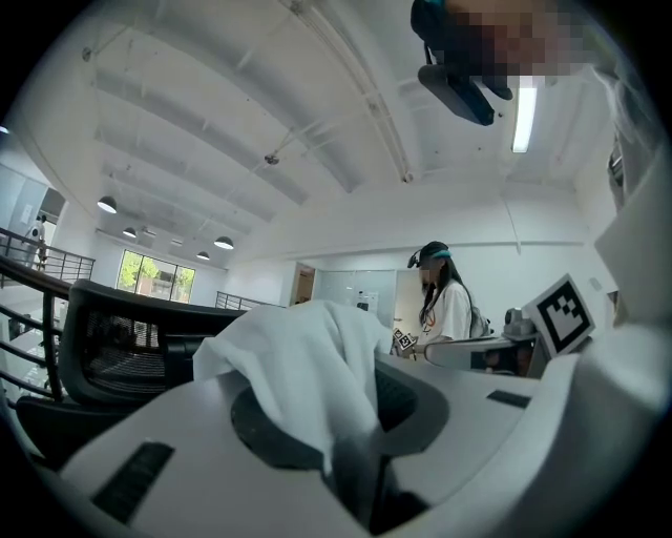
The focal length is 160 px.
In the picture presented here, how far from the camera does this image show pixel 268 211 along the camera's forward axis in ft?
15.02

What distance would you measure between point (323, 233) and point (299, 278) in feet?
8.10

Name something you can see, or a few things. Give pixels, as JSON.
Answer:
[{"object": "cloth", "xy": [305, 367]}, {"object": "black mesh chair", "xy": [116, 348]}]

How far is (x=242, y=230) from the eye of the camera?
537.8cm

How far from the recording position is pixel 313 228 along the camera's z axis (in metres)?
3.65

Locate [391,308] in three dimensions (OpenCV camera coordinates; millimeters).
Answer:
(1554, 1086, 4160)

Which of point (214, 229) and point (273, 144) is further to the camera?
point (214, 229)

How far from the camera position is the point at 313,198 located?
12.830ft

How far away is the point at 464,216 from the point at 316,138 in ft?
8.88

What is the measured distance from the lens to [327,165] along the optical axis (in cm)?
261.9

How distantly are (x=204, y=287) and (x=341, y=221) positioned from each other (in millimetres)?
7240

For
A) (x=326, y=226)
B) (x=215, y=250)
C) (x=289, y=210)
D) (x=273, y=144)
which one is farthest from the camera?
(x=215, y=250)

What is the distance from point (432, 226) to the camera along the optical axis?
2200 mm

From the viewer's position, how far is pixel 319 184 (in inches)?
135.62

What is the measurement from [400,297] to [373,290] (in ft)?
2.65

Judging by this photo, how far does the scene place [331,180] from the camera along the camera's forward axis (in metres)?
3.19

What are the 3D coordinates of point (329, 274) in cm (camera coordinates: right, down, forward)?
(-19.6, 19.9, 552.9)

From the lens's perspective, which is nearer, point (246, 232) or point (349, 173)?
point (349, 173)
